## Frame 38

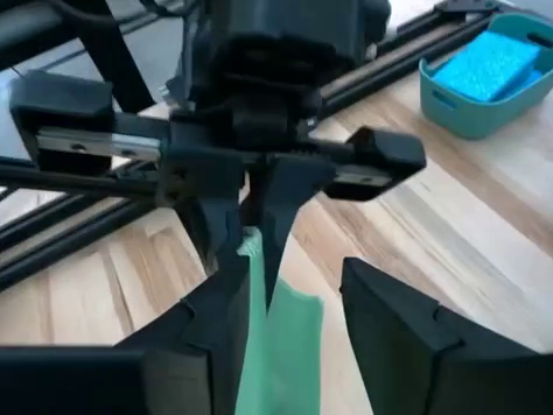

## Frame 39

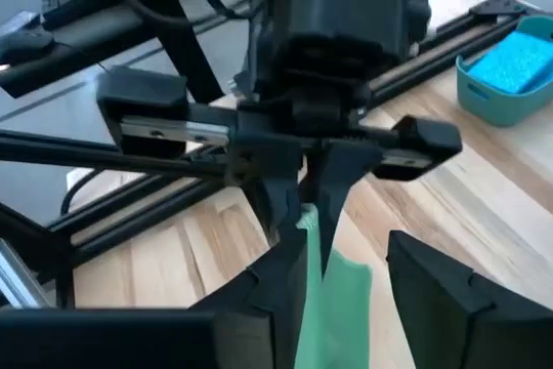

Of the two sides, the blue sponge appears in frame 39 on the right.
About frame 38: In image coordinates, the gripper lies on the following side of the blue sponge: left.
